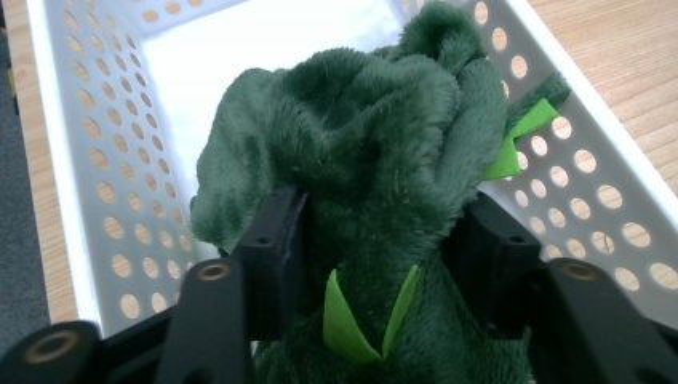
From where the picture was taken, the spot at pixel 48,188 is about 19.5 cm away.
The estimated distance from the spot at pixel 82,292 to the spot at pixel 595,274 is 12.9 cm.
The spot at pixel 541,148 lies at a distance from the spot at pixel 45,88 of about 18.5 cm.
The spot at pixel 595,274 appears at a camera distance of 6.3 cm.
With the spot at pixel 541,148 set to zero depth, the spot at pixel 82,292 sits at -3.5 cm.
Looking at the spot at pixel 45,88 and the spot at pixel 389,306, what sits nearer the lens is the spot at pixel 389,306.
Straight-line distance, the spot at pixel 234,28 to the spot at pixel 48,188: 14.2 cm.
